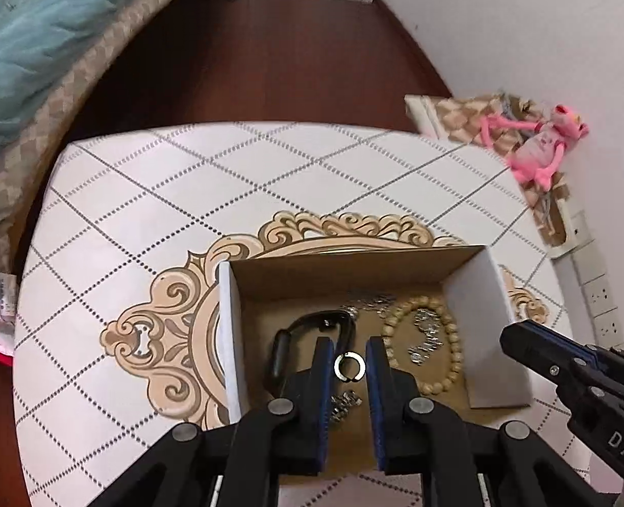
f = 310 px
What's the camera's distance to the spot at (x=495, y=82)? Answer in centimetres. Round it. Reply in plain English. The z-distance from the camera to the spot at (x=495, y=82) is 81 cm.
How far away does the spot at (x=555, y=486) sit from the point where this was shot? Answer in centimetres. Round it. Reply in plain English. The spot at (x=555, y=486) has a depth from the camera of 4 cm.
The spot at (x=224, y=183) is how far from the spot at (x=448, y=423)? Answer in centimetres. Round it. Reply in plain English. The segment joining the spot at (x=448, y=423) and the spot at (x=224, y=183) has a length of 26 cm.
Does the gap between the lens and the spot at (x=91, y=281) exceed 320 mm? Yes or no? No.
